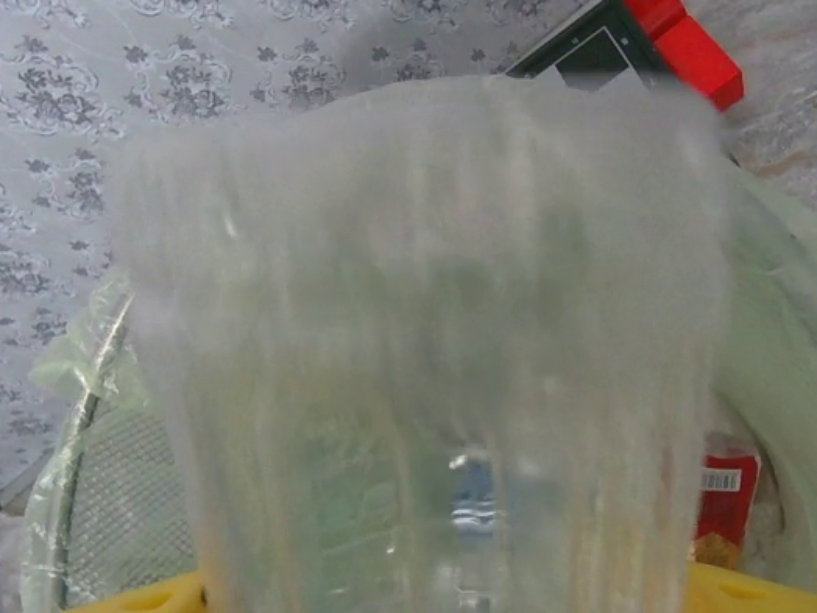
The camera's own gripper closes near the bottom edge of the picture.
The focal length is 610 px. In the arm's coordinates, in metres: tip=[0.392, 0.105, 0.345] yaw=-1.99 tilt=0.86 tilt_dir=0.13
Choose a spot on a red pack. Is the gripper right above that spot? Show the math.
Red pack: at (728, 490)
Going straight down, the gripper lands at: (445, 596)
Offset right in the picture ≈ 0.010 m
Offset up in the picture ≈ 0.027 m
Picture right, in the arm's axes = (cos(yaw), sin(yaw)) = (cos(-1.99), sin(-1.99)) = (-0.407, -0.913)
Picture up, in the arm's axes = (-sin(yaw), cos(yaw)) = (0.913, -0.407)
Move = offset right * picture right + offset up * picture up = 0.010 * (-0.407, -0.913) + 0.027 * (0.913, -0.407) = (0.021, -0.020) m
Goal = tip + move = (0.392, 0.105) + (0.021, -0.020) = (0.413, 0.085) m
Distance to move = sqrt(0.021^2 + (-0.020)^2) = 0.029 m
Lined up (within 0.02 m)? 0.029 >= 0.02, so no
